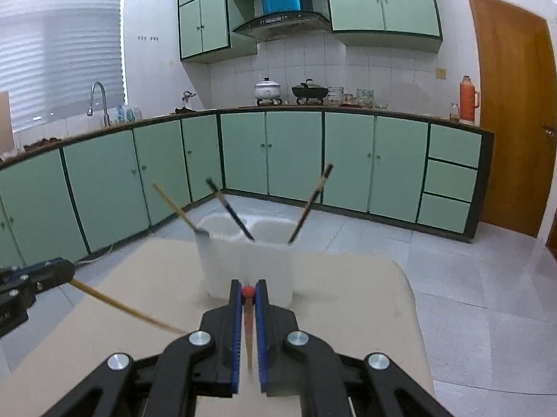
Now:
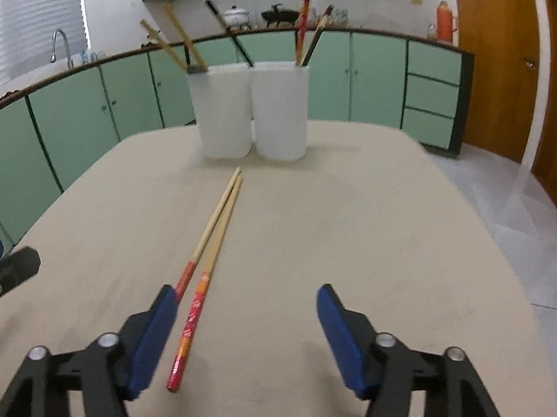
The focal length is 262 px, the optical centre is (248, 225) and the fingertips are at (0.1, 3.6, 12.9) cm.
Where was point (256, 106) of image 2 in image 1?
[250, 267]
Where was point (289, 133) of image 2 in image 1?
[278, 288]
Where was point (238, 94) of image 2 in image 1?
[235, 256]
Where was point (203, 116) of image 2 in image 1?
[206, 261]
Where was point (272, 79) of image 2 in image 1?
[264, 252]
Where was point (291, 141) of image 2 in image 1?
[280, 293]
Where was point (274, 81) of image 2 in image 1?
[266, 254]
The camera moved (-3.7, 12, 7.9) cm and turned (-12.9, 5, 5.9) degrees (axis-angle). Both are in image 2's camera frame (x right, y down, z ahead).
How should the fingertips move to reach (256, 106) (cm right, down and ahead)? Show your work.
Same point in image 1: (250, 267)
Lens distortion: too large to triangulate
Depth ≈ 29.5 cm
Right of the camera ≈ 1.0 cm
Down from the camera ≈ -14.4 cm
From the fingertips = (right, down, depth) - fingertips = (1.0, -14.4, 29.5) - (0.1, 3.6, 12.9) = (0.9, -18.0, 16.6) cm
Between the fingers? no
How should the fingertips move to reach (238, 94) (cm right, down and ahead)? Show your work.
Same point in image 1: (235, 256)
Lens distortion: too large to triangulate
Depth ≈ 28.3 cm
Right of the camera ≈ -1.1 cm
Down from the camera ≈ -15.6 cm
From the fingertips = (right, down, depth) - fingertips = (-1.1, -15.6, 28.3) - (0.1, 3.6, 12.9) = (-1.2, -19.2, 15.4) cm
Between the fingers? no
